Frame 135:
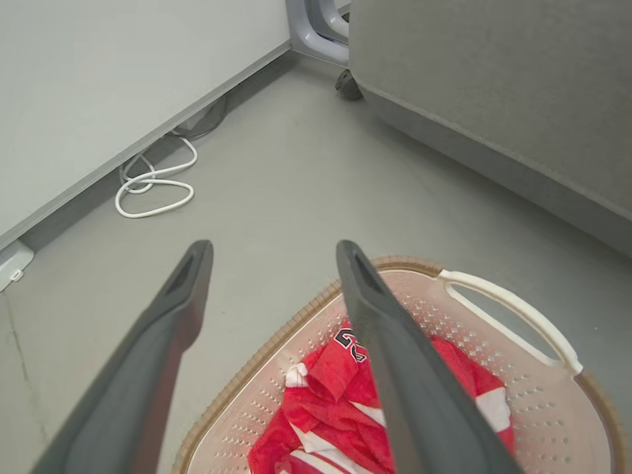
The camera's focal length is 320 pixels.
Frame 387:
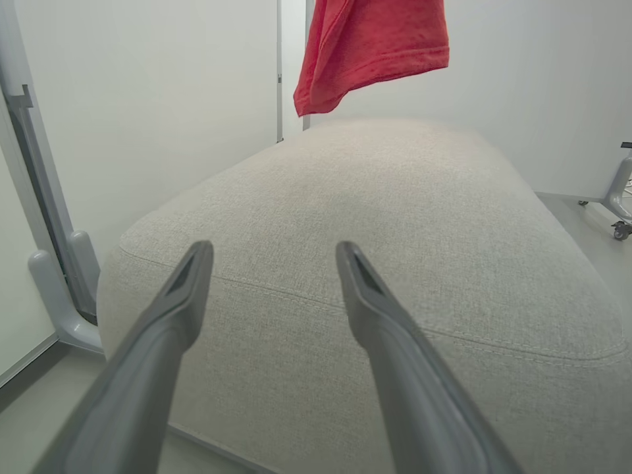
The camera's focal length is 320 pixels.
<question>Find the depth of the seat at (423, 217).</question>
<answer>0.357 m</answer>
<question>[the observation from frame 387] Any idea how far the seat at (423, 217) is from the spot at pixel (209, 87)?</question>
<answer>0.788 m</answer>
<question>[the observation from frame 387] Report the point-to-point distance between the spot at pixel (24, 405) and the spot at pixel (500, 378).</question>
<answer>0.711 m</answer>
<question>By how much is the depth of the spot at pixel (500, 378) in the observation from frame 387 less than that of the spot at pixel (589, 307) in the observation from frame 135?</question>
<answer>0.173 m</answer>
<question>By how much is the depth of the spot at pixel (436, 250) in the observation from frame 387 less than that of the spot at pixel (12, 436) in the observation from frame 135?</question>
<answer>0.066 m</answer>
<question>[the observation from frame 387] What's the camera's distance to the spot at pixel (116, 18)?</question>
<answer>0.552 m</answer>
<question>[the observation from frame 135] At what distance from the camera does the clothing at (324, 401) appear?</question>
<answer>0.300 m</answer>
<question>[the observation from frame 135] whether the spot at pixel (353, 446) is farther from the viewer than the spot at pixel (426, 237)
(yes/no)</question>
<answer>no</answer>
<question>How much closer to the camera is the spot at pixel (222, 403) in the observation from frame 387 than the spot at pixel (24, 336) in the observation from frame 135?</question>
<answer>0.119 m</answer>
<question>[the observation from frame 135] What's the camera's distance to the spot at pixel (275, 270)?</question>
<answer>0.471 m</answer>
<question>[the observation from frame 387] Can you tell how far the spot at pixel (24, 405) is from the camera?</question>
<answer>0.498 m</answer>
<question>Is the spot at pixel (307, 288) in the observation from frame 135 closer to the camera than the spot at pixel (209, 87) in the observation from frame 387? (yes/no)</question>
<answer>yes</answer>
